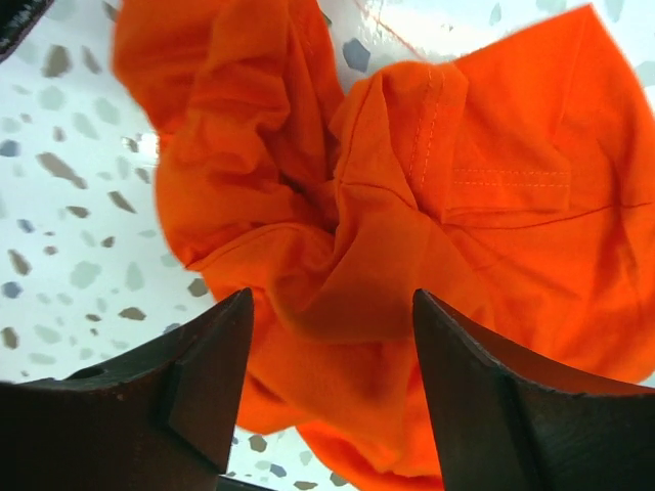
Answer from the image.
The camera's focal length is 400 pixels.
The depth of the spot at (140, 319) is 27.7 centimeters.
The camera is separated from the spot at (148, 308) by 27.2 centimeters.
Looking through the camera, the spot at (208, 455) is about 9.8 centimeters away.
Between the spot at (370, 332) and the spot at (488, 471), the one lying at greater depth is the spot at (370, 332).
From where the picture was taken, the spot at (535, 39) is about 17.9 centimeters away.
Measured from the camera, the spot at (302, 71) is 18.0 centimeters away.
